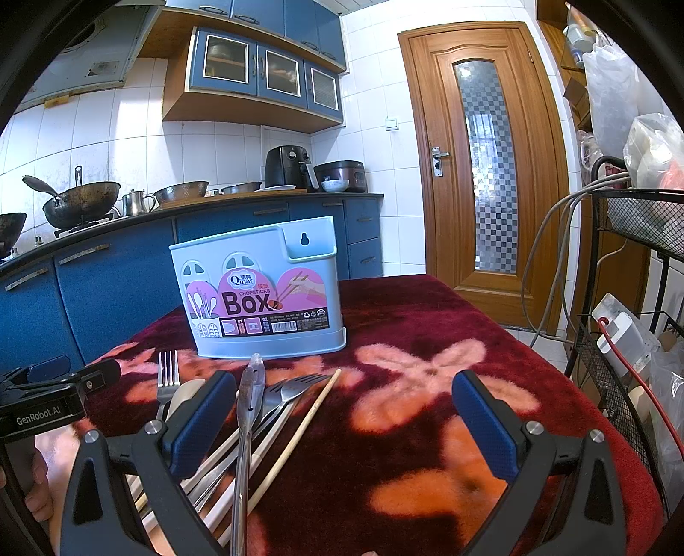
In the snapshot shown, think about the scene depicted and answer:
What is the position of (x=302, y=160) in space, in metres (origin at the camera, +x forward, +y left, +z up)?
(1.224, 0.211, 0.710)

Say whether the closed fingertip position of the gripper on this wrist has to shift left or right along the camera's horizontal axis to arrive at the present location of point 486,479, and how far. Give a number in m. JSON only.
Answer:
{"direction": "right", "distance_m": 0.078}

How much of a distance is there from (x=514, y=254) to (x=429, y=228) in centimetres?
53.8

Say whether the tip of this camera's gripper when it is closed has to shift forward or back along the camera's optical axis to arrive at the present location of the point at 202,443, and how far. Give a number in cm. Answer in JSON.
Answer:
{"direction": "back", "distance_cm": 5.9}

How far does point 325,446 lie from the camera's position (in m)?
0.15

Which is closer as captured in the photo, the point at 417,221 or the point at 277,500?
the point at 277,500

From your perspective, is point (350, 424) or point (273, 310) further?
point (273, 310)

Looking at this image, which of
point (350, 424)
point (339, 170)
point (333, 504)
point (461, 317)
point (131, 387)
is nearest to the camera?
point (333, 504)

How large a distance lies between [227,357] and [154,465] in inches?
10.17

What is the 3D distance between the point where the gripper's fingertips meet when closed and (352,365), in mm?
126

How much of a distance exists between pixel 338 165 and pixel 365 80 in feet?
2.37

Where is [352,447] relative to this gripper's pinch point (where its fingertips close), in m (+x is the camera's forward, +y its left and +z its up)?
(0.017, -0.005, -0.058)

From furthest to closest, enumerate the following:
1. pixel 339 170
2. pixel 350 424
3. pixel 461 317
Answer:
pixel 339 170, pixel 461 317, pixel 350 424

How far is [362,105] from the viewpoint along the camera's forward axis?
55.46 inches

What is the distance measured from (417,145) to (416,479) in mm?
1623

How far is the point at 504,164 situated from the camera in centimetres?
110.0

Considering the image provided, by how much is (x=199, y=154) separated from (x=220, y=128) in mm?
210

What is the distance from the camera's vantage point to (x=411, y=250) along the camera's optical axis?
159.7cm

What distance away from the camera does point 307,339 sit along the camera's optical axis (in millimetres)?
280

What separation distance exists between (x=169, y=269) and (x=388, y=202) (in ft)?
4.36

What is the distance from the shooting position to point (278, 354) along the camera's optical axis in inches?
11.16

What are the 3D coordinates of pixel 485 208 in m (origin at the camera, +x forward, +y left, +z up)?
(1.252, -0.796, 0.498)

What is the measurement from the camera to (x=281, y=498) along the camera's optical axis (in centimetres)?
11.0

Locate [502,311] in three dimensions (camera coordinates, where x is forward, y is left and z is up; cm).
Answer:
(134.8, -94.8, -8.5)

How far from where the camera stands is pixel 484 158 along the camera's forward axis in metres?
1.15

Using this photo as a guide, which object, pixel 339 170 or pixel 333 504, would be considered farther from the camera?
pixel 339 170

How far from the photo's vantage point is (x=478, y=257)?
1.37m
